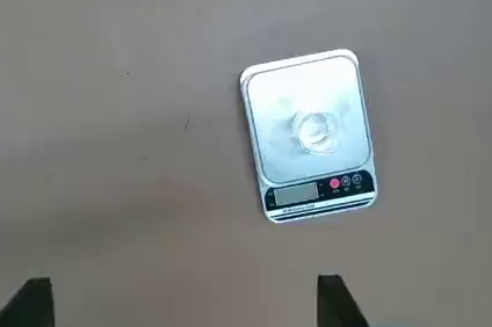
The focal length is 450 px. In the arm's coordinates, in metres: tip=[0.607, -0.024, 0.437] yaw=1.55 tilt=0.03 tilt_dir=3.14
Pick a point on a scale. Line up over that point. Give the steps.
Scale: pixel (308, 131)
Where the gripper would land: (208, 135)
Error right in the picture: about 0.123 m
Error up in the picture: about 0.007 m
Picture right, in the arm's axes = (cos(yaw), sin(yaw)) = (cos(1.55), sin(1.55)) = (0.021, 1.000)
Picture up, in the arm's axes = (-sin(yaw), cos(yaw)) = (-1.000, 0.021)
Move = error right * picture right + error up * picture up = 0.123 * (0.021, 1.000) + 0.007 * (-1.000, 0.021) = (-0.004, 0.123) m
Goal = tip + move = (0.607, -0.024) + (-0.004, 0.123) = (0.603, 0.099) m
Length of the move = sqrt((-0.004)^2 + 0.123^2) = 0.123 m
Lined up to begin with (within 0.02 m)? 0.123 >= 0.02, so no
